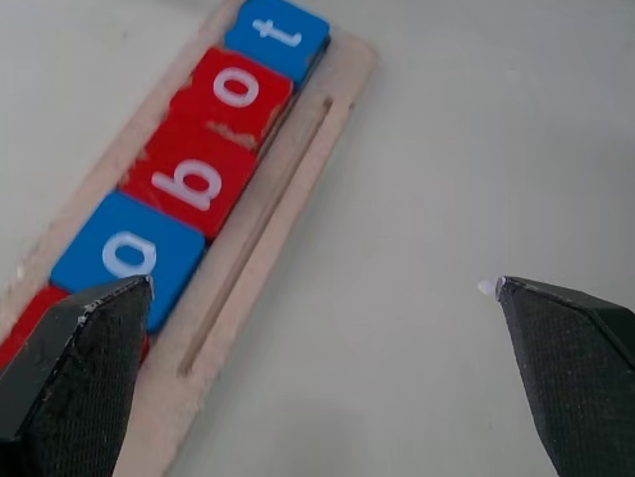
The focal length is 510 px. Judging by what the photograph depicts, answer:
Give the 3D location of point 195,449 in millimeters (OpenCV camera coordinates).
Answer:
(-31, 54, 125)

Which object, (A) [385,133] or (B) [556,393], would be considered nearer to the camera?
(B) [556,393]

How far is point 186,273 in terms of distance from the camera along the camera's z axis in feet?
0.445

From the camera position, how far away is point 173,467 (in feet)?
0.402

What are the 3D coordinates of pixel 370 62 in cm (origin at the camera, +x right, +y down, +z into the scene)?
(1.9, -6.3, 18.5)

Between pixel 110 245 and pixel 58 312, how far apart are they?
0.065 m

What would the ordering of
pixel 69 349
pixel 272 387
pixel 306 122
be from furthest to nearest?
1. pixel 306 122
2. pixel 272 387
3. pixel 69 349

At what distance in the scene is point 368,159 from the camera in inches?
6.67

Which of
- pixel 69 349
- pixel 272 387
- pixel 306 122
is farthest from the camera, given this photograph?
pixel 306 122

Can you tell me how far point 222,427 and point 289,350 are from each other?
0.028m

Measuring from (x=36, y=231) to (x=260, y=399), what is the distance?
81 millimetres

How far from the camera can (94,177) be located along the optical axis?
14.4 cm

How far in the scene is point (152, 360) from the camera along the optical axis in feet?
0.418

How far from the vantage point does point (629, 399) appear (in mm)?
66

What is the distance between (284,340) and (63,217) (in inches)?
2.82

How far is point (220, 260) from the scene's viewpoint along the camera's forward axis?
143mm

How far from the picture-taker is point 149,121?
0.509 ft

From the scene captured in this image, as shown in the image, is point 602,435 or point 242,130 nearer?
point 602,435

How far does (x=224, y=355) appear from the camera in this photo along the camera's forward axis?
0.132 m

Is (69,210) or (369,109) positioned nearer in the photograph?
(69,210)

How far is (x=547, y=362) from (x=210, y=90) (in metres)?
0.124

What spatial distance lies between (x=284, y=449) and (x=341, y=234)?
0.065 meters

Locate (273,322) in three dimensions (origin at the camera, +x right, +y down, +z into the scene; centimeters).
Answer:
(-1.3, 2.4, 14.4)
